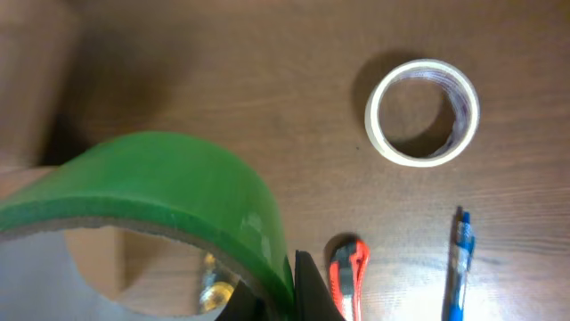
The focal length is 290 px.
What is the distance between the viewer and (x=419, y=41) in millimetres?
269

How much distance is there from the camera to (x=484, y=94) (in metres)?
0.27

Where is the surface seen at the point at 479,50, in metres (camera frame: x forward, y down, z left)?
(0.266, -0.101, -0.183)

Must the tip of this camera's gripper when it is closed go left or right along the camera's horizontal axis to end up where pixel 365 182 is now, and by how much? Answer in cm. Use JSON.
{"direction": "right", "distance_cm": 7.9}

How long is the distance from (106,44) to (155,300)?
26.4cm

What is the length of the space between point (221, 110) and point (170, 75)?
0.204 feet

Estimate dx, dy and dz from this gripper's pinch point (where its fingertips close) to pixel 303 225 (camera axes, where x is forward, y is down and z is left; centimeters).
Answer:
(18.5, 2.8, -2.0)

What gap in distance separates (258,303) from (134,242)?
273mm

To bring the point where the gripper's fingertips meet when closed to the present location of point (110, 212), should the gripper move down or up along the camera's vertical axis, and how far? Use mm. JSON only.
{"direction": "up", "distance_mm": 24}

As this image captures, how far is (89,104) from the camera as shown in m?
0.29

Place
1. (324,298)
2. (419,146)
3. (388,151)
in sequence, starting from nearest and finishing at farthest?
1. (324,298)
2. (388,151)
3. (419,146)

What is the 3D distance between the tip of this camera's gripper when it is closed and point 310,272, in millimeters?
21

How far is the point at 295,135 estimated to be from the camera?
0.28m

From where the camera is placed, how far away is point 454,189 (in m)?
0.27

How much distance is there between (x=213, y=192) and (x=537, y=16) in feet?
1.12

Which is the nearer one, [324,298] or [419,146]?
[324,298]

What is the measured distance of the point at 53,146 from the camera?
0.29 m

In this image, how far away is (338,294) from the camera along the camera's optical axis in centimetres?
27.0

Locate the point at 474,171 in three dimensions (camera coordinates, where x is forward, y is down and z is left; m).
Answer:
(0.268, 0.011, -0.180)

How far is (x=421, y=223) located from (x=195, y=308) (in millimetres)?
237

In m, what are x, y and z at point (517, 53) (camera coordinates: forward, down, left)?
(0.264, -0.098, -0.216)

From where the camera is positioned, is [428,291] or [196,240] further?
[428,291]

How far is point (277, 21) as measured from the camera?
0.28 meters

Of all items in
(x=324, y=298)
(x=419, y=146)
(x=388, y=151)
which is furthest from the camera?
(x=419, y=146)

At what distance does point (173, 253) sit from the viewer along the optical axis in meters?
0.29

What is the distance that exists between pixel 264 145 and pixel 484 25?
23.3 centimetres

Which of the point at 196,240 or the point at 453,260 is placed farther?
the point at 453,260
